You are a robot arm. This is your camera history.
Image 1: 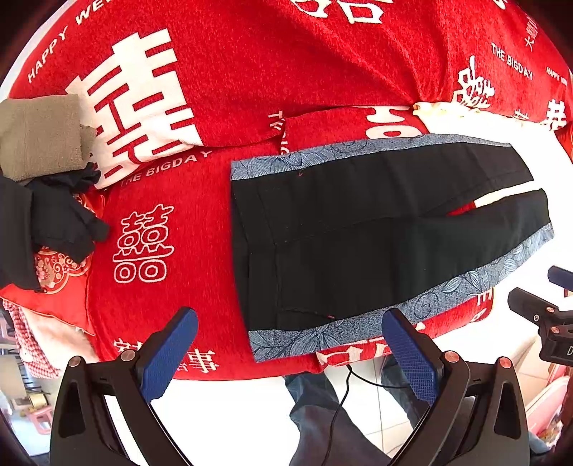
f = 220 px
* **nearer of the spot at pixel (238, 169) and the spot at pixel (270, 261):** the spot at pixel (270, 261)
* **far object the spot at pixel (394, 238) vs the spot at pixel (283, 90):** the spot at pixel (283, 90)
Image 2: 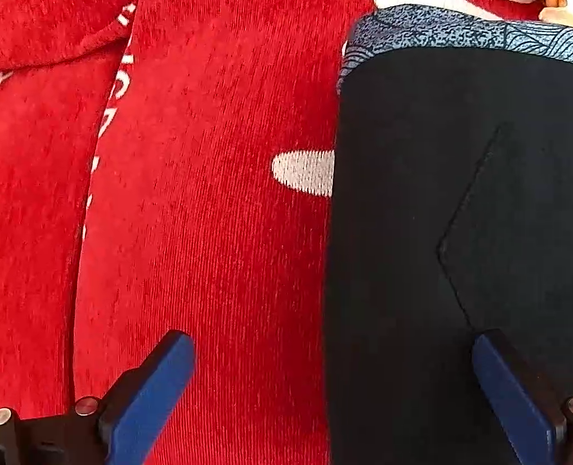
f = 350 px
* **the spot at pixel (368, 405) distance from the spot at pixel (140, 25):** 0.292 m
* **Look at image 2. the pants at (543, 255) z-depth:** 0.090 m
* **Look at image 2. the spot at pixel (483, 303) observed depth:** 0.094 m
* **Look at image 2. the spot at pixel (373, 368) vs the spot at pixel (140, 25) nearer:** the spot at pixel (373, 368)
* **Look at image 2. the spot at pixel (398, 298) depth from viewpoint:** 0.102 m
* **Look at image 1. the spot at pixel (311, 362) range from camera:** 0.355 m
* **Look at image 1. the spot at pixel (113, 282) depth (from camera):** 0.374 m
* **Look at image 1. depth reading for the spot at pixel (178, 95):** 0.335 m
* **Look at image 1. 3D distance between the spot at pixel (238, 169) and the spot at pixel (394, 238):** 0.303 m
